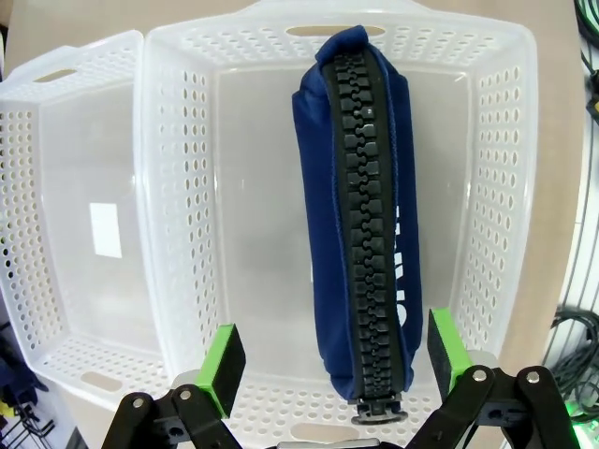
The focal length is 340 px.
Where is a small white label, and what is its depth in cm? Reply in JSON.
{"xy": [105, 219], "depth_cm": 27.6}
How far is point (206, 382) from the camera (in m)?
0.10
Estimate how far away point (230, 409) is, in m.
0.11
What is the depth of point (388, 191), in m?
0.14
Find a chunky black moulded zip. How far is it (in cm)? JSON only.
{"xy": [354, 77], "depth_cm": 13.6}
